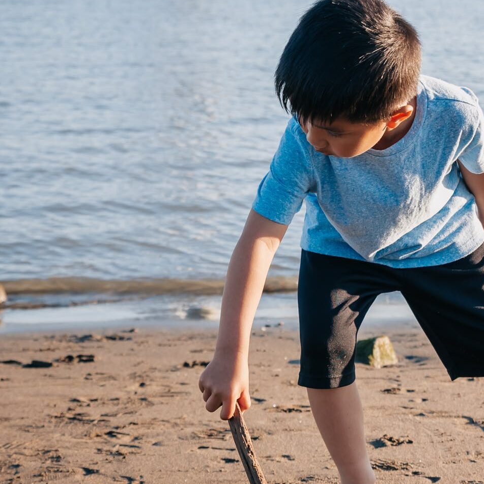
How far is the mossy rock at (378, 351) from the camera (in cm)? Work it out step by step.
Edge pixels: (354, 353), (396, 353)
Actual span ≈ 21.0 cm
Span in the image = 396 − 354 = 42 px
Focal length ≈ 930 px
Depth = focal length × actual span ÷ span in the image = 930 × 21.0 ÷ 42 = 465.0 cm
